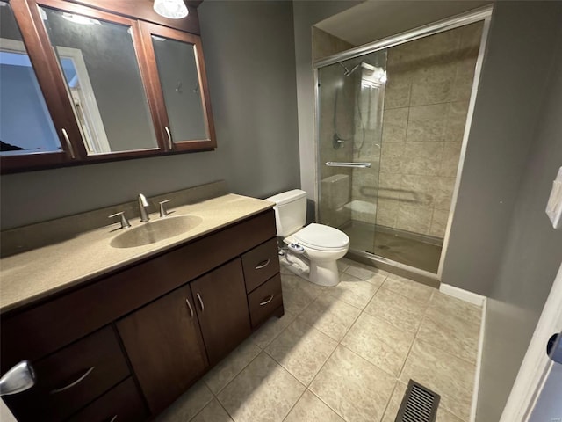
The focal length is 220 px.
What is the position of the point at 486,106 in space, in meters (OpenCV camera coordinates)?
(1.21, -0.61, 1.28)

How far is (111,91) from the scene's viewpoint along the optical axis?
43.2 inches

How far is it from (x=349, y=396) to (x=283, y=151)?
5.99ft

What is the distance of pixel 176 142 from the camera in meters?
1.30

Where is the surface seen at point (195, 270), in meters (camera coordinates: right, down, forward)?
(-0.39, 0.27, 1.00)

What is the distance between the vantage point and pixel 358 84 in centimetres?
218

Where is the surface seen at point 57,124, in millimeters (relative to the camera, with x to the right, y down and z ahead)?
(-960, -372, 936)

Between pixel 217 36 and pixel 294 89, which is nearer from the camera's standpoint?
pixel 217 36

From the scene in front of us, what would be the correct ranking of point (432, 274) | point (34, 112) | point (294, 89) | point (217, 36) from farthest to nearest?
point (294, 89), point (432, 274), point (217, 36), point (34, 112)

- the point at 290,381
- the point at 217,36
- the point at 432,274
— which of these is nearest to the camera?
the point at 290,381

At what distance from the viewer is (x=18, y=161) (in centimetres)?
88

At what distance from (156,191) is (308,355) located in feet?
4.43

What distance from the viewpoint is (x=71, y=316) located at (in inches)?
27.7

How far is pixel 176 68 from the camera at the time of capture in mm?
1271

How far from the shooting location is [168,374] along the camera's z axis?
98 centimetres

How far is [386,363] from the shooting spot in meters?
1.23

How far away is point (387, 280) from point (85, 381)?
1.97 m

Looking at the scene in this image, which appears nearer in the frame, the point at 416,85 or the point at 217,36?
the point at 217,36

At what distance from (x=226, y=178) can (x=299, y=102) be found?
3.63ft

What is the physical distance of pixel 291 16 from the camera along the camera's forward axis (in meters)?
1.88

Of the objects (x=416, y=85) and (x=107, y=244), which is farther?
(x=416, y=85)

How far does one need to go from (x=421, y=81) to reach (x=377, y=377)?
2.56 m

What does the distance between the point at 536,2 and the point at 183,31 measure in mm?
1798
